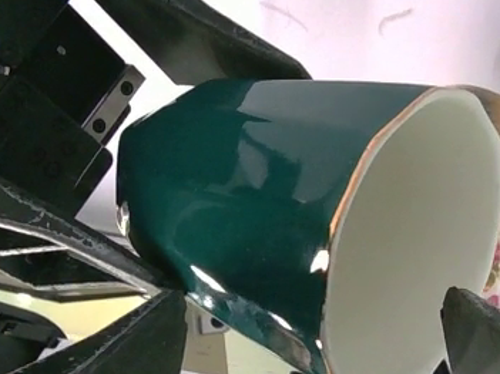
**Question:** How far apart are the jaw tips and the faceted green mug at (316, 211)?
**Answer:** The gap is 4.4cm.

